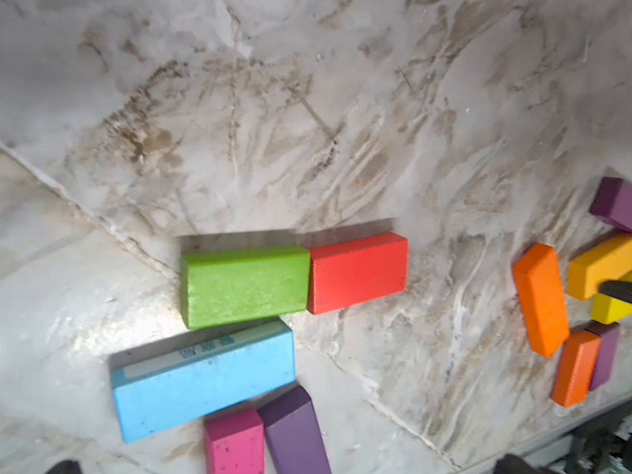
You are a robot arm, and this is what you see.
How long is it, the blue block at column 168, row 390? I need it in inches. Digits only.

3.3

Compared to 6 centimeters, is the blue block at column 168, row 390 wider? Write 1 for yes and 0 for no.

0

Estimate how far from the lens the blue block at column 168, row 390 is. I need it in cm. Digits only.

18.3

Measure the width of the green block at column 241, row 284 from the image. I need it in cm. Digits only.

3.2

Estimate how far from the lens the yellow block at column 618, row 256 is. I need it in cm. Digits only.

33.2

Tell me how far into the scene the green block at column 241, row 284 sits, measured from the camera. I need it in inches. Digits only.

7.3

